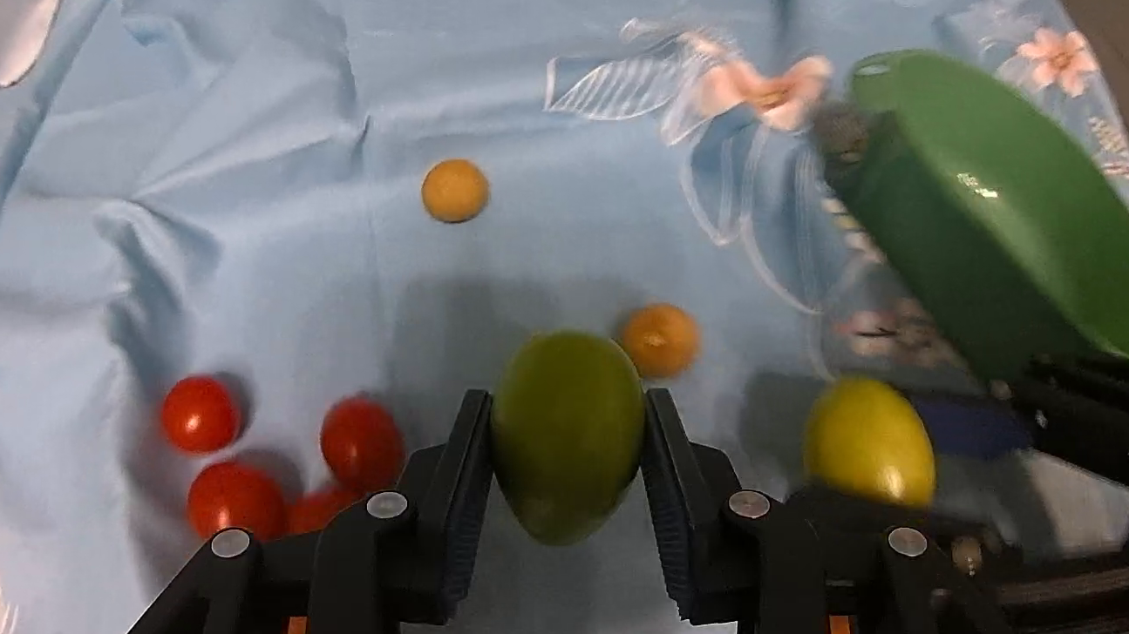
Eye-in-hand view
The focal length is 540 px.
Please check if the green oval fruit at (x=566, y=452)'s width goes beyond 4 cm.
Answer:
no
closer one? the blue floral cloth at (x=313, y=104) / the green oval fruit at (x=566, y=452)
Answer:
green oval fruit
